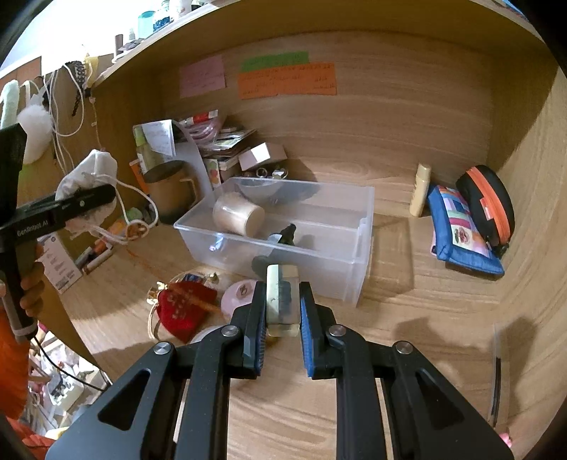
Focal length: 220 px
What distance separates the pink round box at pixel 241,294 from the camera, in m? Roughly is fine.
Somewhere near 0.22 m.
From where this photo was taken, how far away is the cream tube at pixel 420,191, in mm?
That's 328 mm.
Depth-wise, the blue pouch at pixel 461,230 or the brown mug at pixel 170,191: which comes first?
Going with the blue pouch.
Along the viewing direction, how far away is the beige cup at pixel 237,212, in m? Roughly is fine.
Approximately 0.33 m.
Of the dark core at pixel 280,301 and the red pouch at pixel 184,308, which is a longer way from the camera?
The red pouch is the farther one.
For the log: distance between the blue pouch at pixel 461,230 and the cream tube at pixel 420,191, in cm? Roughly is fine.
The distance is about 12 cm.
